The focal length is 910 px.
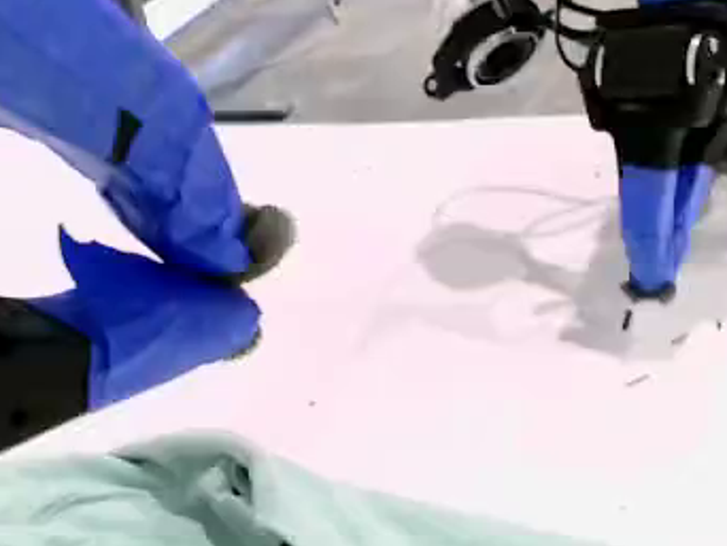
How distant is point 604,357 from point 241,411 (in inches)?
4.12

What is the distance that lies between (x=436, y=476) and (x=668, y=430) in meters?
0.06

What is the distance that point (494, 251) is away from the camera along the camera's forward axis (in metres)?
0.30

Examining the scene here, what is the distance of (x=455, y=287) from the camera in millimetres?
290

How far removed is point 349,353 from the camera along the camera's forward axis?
27.6cm

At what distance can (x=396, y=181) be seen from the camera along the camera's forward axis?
354 mm

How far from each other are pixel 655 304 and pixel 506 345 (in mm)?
43

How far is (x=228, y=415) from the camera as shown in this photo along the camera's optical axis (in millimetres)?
265

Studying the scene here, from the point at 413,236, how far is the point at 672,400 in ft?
0.39

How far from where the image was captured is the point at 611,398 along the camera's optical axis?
0.777 feet

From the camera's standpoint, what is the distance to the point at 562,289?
0.907ft

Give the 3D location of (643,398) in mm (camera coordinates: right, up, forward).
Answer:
(71, -36, 234)

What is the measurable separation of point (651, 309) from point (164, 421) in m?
0.14

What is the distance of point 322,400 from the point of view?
0.26 metres

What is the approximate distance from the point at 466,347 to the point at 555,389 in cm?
3.2

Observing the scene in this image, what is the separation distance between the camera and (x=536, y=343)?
26.0cm

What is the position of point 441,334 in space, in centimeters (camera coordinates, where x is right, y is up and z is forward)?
(2.3, -2.1, 27.2)

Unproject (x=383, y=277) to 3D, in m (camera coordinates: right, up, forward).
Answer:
(0.007, -0.002, 0.304)
